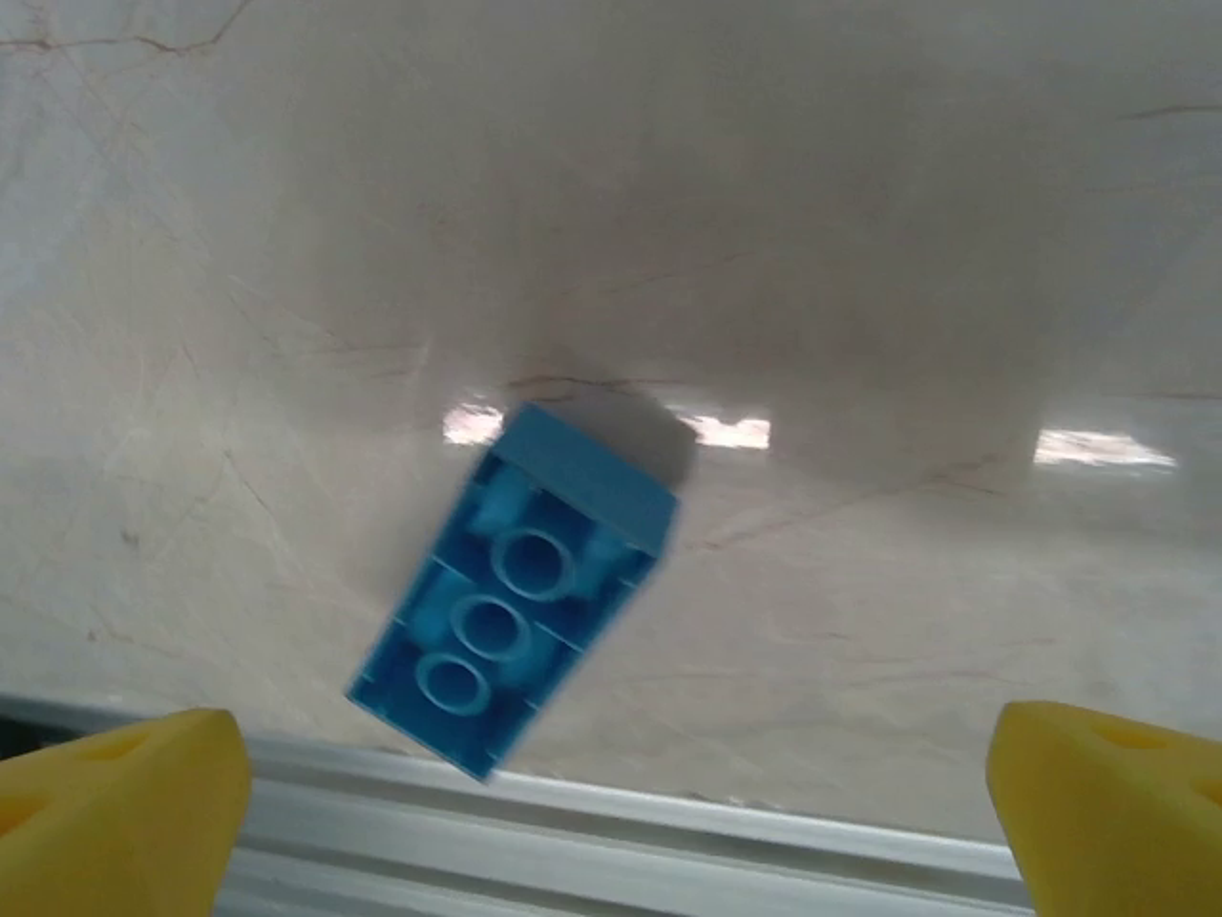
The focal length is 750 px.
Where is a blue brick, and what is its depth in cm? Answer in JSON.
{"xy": [554, 533], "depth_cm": 11.5}
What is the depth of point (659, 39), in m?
0.104
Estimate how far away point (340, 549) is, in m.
0.155
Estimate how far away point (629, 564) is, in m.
0.114
